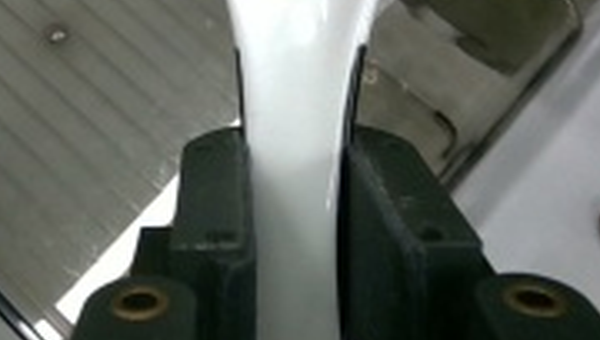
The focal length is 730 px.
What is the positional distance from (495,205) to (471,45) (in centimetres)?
6.1

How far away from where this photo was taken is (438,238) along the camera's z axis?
77mm

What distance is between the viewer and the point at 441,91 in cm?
26.5

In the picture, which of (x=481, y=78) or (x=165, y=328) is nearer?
(x=165, y=328)

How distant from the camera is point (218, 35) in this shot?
0.840 feet

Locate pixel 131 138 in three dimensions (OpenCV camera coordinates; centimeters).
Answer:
(-5.6, -1.0, 23.4)

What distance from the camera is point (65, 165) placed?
22.6cm

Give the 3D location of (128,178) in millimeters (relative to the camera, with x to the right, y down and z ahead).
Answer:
(-55, 3, 229)

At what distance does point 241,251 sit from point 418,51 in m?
0.205

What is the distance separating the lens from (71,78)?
23.8cm

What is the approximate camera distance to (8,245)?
213mm

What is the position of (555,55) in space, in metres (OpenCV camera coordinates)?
(0.064, -0.029, 0.188)

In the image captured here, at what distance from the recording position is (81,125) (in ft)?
0.764

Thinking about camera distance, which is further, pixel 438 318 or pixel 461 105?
pixel 461 105

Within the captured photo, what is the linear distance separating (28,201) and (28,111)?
0.032 meters

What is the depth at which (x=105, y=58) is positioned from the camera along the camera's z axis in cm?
24.4

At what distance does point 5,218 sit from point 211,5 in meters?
0.105

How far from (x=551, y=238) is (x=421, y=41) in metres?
0.083

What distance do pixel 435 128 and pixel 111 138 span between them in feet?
0.366

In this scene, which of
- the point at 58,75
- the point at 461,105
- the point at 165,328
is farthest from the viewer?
the point at 461,105

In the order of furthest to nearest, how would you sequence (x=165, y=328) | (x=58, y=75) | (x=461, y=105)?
(x=461, y=105) → (x=58, y=75) → (x=165, y=328)

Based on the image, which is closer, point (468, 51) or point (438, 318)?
point (438, 318)

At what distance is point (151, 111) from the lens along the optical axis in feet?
0.786
